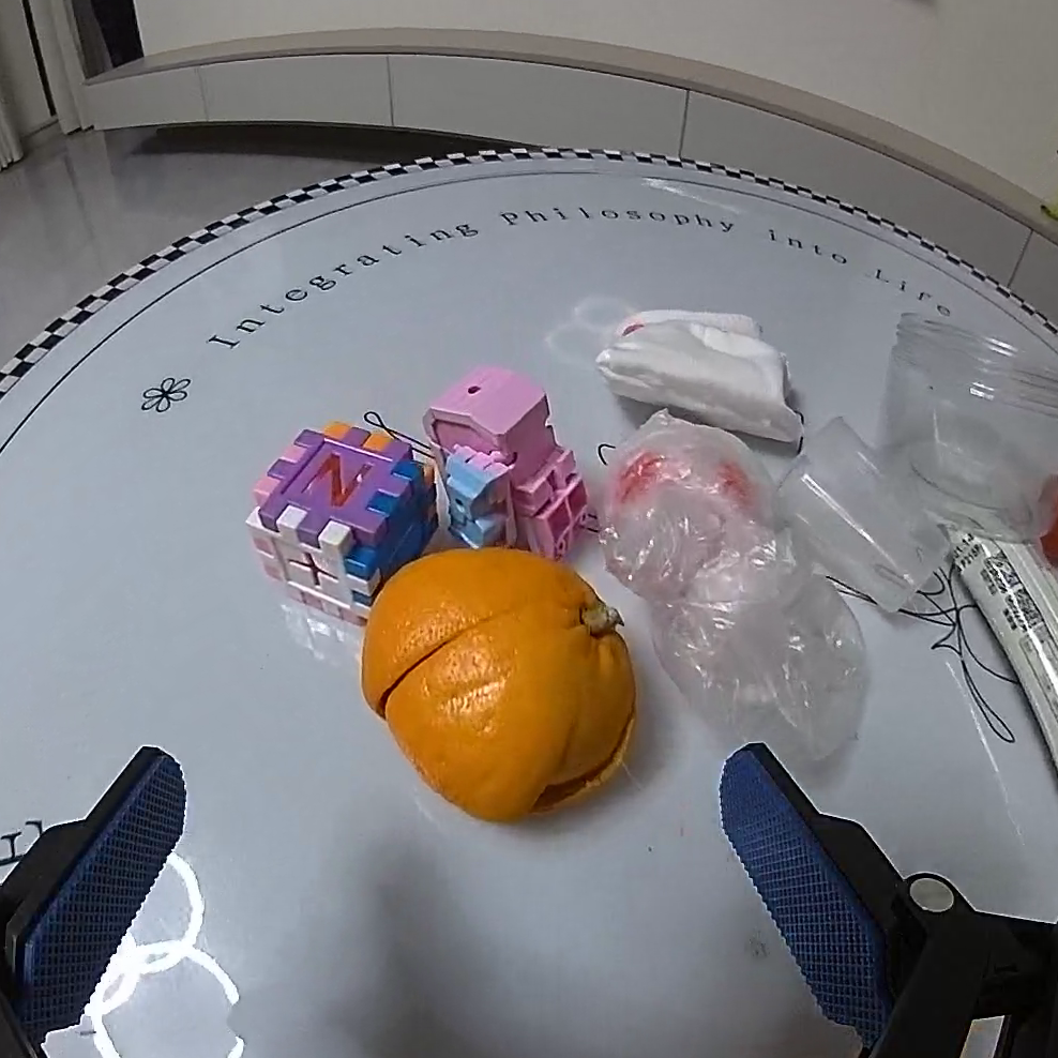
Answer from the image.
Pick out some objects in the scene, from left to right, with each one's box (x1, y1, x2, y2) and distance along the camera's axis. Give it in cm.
- colorful puzzle cube: [247, 423, 438, 625], 16.6 cm
- orange fruit: [362, 548, 636, 822], 13.1 cm
- colorful puzzle cube: [424, 367, 589, 559], 17.2 cm
- white tube packet: [598, 311, 803, 444], 20.8 cm
- crumpled clear plastic bag: [602, 411, 868, 760], 14.6 cm
- clear plastic cup: [776, 418, 949, 613], 18.9 cm

